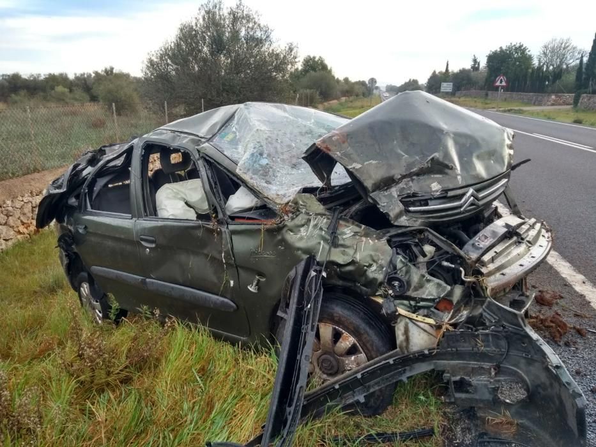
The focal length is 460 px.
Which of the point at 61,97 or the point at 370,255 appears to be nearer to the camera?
the point at 370,255

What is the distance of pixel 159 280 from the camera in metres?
3.26

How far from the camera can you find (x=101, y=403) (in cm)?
267

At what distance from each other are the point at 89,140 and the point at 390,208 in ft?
29.6

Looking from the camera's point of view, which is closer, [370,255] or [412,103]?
[370,255]

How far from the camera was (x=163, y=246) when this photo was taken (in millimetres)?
3135

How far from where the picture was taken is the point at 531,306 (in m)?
3.44

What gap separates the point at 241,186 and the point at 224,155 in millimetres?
240

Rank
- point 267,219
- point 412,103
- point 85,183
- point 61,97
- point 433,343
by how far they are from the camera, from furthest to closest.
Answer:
point 61,97 > point 85,183 > point 412,103 > point 267,219 > point 433,343

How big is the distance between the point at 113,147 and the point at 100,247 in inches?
47.7

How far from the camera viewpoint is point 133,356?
3.00 metres

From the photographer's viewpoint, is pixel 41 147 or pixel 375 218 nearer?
pixel 375 218

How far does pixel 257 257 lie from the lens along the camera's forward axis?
8.63 ft

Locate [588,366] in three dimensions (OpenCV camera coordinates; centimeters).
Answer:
(174, 86, 273)

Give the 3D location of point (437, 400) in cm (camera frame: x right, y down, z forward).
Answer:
(76, 97, 249)

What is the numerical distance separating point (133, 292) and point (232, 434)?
162cm

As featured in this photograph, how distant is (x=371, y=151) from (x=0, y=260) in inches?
243

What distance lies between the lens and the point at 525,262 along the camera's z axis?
2.67 meters

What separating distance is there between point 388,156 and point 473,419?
1.54 metres

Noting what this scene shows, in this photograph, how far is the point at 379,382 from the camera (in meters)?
2.27

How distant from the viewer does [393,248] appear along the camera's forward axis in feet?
8.07

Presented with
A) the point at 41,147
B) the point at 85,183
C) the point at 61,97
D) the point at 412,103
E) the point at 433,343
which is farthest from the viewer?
the point at 61,97

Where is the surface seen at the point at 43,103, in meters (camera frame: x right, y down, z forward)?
(-12.79, -6.04, 22.84)
